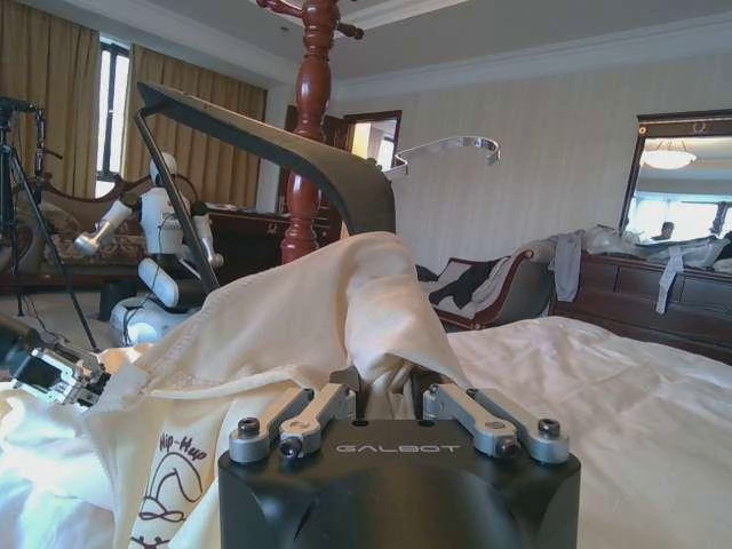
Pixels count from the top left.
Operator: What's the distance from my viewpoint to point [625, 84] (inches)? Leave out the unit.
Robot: 128.6
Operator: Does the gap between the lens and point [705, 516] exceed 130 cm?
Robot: Nope.
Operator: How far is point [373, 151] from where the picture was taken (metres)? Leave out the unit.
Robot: 5.219
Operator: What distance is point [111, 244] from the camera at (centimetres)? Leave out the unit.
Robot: 349.6
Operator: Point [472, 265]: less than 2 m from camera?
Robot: Nope.
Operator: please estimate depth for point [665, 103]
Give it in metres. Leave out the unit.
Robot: 3.089
